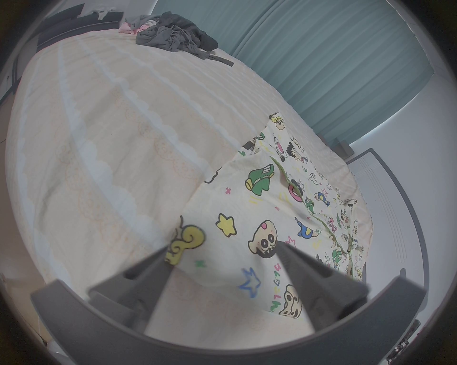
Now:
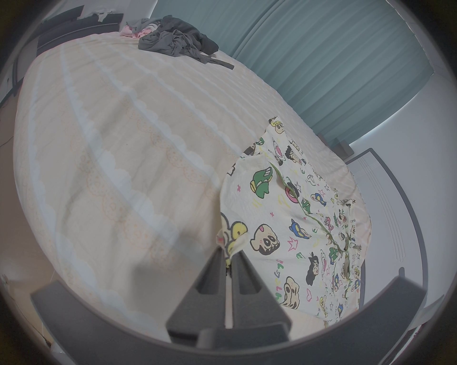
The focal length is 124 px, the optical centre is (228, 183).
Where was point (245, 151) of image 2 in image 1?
[244, 145]
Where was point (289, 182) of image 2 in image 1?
[292, 179]
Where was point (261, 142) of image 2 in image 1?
[262, 137]
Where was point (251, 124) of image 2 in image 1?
[250, 119]
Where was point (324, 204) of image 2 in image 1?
[327, 204]
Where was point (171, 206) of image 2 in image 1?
[156, 204]
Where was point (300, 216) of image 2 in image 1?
[303, 215]
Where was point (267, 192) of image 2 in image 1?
[267, 189]
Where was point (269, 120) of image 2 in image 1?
[269, 116]
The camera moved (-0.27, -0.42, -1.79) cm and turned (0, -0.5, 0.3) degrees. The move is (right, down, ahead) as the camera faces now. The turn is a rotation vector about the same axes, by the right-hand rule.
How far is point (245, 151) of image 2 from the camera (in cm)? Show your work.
Match in image 1: (244, 145)
Lens distortion: small
Without the rotation = (244, 145) rotated by (0, 0.5, -0.3) degrees = (245, 145)
Disparity in y = 145 - 151 = -6 px, too small to triangulate
Estimated depth ~ 19.7 cm
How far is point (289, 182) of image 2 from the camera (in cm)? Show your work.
Match in image 1: (292, 179)
Lens distortion: too large to triangulate
Estimated depth ~ 23.4 cm
